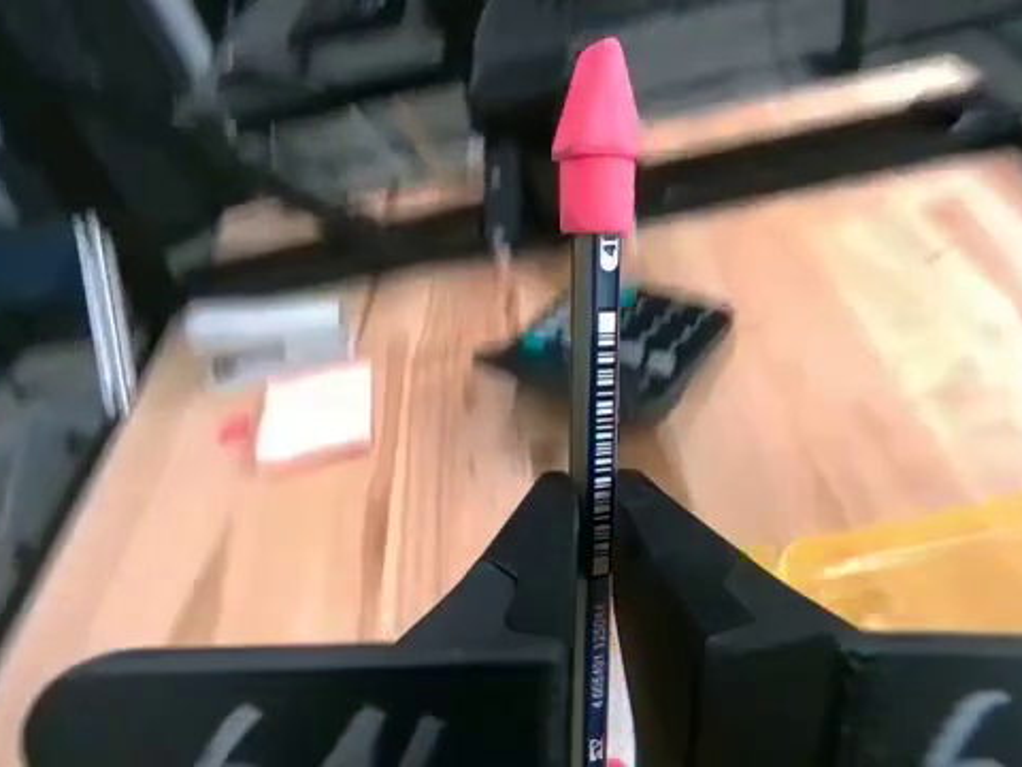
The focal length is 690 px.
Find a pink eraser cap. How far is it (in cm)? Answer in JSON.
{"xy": [595, 148], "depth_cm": 9.1}
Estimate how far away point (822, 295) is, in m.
0.459
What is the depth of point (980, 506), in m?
0.332
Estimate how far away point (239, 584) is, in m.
0.387
